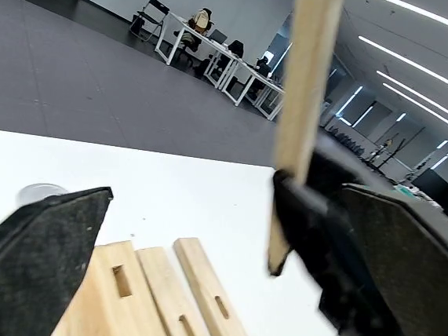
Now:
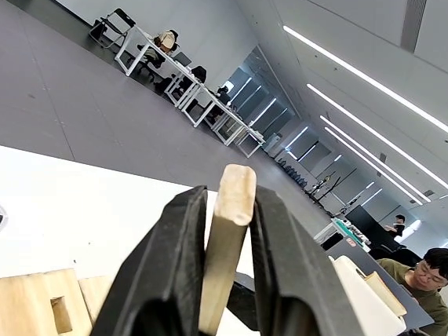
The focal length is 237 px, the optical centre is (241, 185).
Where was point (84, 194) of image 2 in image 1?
[136, 176]
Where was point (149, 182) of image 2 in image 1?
[194, 161]
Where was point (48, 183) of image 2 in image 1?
[104, 168]
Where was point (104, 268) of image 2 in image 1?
[159, 240]
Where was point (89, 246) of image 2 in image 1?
[145, 222]
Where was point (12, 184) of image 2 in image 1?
[74, 171]
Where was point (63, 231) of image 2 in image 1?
[121, 209]
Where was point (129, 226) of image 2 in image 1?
[178, 203]
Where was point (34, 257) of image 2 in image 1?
hidden
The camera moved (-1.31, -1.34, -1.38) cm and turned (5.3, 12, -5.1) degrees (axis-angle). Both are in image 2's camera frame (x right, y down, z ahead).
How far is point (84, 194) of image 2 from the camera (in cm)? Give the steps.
Match in image 1: (136, 176)
Lens distortion: small
Corrected for the turn = (136, 176) rotated by (-5.3, -12, 5.1) degrees = (70, 185)
Shift in x = 70 − 84 = -14 px
Pixels from centre = 70 − 241 = -171 px
Depth = (focal length × move right − pixels from centre × move ahead) ÷ shift = (237 × (-1.31) − (-171) × (-1.38)) ÷ (-14) = (-310.47 − 235.98) ÷ (-14) = -546.45 ÷ (-14) = 39.0 cm
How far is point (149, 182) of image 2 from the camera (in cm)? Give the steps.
Match in image 1: (194, 161)
Lens distortion: small
Corrected for the turn = (194, 161) rotated by (-5.3, -12, 5.1) degrees = (141, 176)
Shift in x = 141 − 149 = -8 px, too small to triangulate
Estimated depth ≈ 55.6 cm
